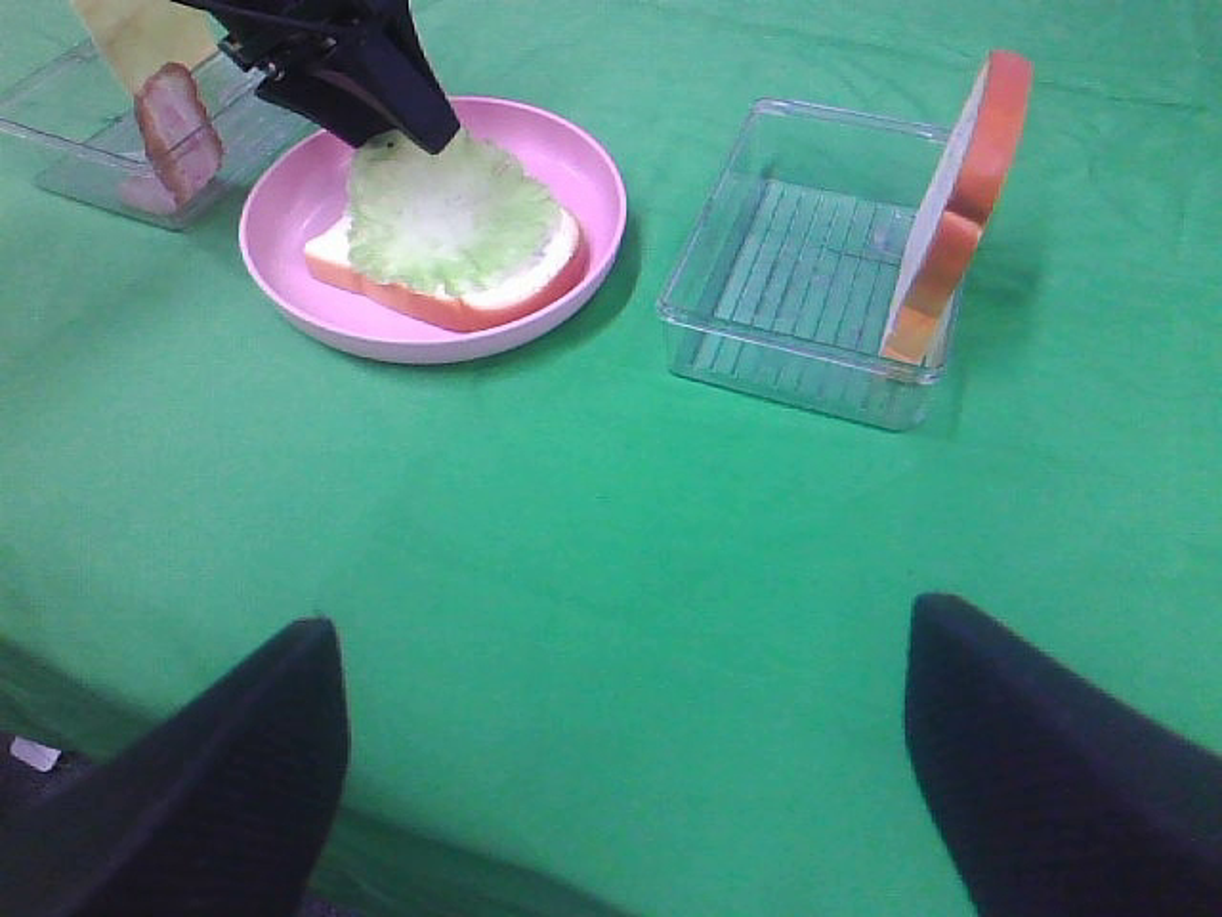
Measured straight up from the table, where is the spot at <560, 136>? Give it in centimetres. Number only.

3.0

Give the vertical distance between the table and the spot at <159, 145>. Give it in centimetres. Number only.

5.1

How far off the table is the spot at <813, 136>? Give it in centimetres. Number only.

2.6

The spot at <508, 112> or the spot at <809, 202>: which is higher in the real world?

spot at <508, 112>

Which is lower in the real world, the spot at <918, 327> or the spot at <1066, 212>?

spot at <1066, 212>

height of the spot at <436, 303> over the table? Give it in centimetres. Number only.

2.3

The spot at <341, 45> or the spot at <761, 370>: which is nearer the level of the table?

spot at <761, 370>

